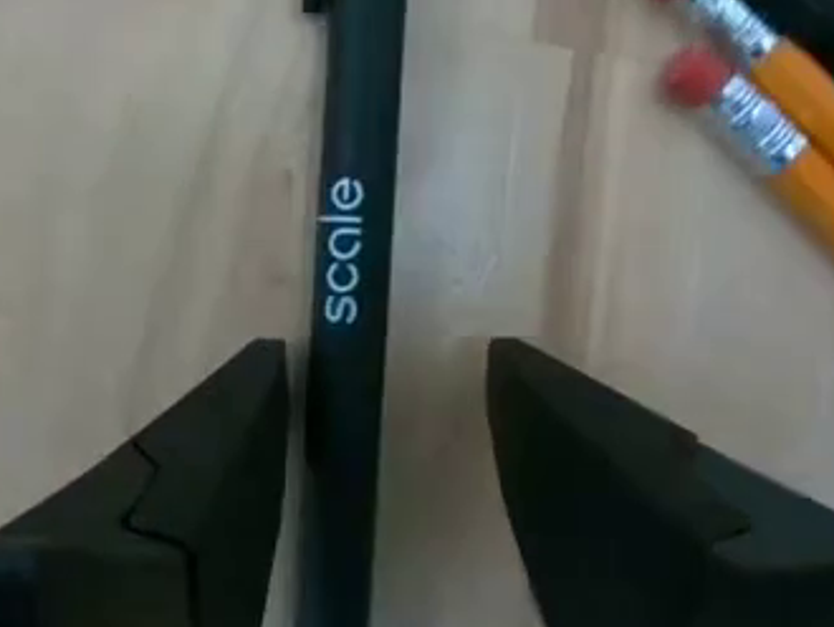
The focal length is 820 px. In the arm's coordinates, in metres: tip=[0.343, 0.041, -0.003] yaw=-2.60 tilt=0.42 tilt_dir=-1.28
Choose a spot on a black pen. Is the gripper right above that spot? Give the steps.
Black pen: at (355, 150)
Where the gripper would land: (388, 376)
Error right in the image ≈ -0.006 m
Error up in the image ≈ 0.028 m
Image right, in the arm's axes = (cos(yaw), sin(yaw)) = (cos(-2.60), sin(-2.60)) = (-0.857, -0.516)
Image up, in the arm's axes = (-sin(yaw), cos(yaw)) = (0.516, -0.857)
Move = error right × image right + error up × image up = -0.006 × (-0.857, -0.516) + 0.028 × (0.516, -0.857) = (0.020, -0.021) m
Goal = tip + move = (0.343, 0.041) + (0.020, -0.021) = (0.363, 0.020) m
Length of the move = √(0.020² + (-0.021)²) = 0.029 m
Lined up (within 0.02 m)? 0.029 ≥ 0.02, so no
